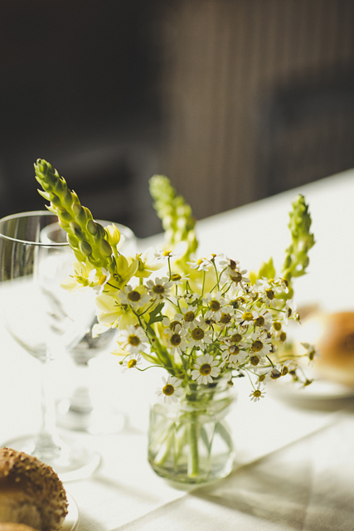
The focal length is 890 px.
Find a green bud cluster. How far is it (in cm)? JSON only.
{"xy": [75, 219], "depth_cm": 55.5}
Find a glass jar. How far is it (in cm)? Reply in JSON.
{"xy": [192, 435], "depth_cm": 64.4}
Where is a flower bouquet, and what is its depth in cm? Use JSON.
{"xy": [186, 321], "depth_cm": 57.0}
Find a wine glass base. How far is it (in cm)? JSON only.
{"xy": [89, 419], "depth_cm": 73.2}
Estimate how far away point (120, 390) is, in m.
0.79
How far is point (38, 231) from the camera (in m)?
0.68
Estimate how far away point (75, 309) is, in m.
0.62
